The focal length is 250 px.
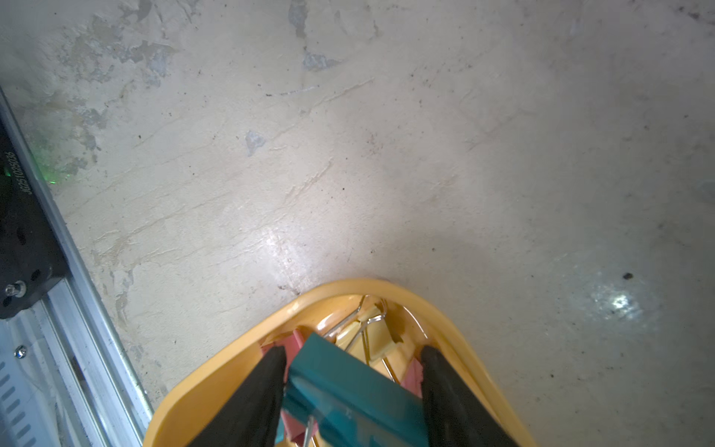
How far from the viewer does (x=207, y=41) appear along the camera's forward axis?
0.199m

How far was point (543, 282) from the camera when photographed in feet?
0.481

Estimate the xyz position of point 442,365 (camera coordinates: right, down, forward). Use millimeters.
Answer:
(29, 44, 82)

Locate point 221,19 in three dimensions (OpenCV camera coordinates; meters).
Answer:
(-0.104, -0.148, 0.198)

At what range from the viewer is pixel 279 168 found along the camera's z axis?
182 millimetres

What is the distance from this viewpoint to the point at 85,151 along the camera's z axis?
0.711 ft

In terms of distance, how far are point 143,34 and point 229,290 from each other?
0.214 metres

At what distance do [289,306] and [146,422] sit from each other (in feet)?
0.628

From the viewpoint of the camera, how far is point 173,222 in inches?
7.72

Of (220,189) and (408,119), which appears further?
(220,189)

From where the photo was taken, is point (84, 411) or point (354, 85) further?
point (84, 411)

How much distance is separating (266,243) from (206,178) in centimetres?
6.9

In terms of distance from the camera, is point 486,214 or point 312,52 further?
point 312,52

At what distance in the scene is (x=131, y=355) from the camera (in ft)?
0.647

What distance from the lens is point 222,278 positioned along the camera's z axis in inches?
7.31

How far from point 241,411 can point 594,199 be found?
19.4cm

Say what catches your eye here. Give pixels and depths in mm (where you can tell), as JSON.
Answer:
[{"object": "yellow-orange storage box", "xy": [232, 360], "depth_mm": 112}, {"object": "teal clip", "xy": [348, 390]}]

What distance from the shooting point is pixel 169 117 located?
0.663ft
